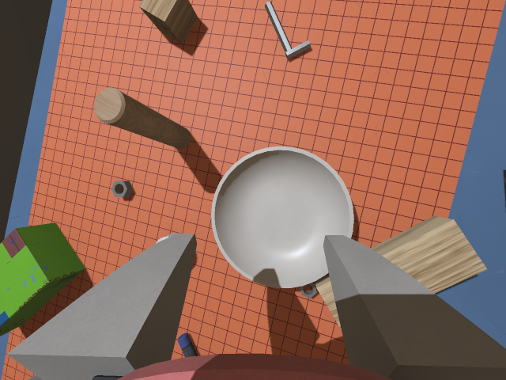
Operator: How far across, left or right, is the nut at x=118, y=187 from the jaws?
Robot: The arm's lateral step to align the jaws with the nut at x=118, y=187 is 143 mm left.
Operator: How far across, left or right, is the block at x=171, y=17 from the jaws?
Robot: The arm's lateral step to align the jaws with the block at x=171, y=17 is 78 mm left.
Operator: How far across, left or right, is the hex key from the jaws?
Robot: The arm's lateral step to align the jaws with the hex key is 18 mm right.
Operator: How far across, left or right, is the cylinder from the jaws?
Robot: The arm's lateral step to align the jaws with the cylinder is 79 mm left.
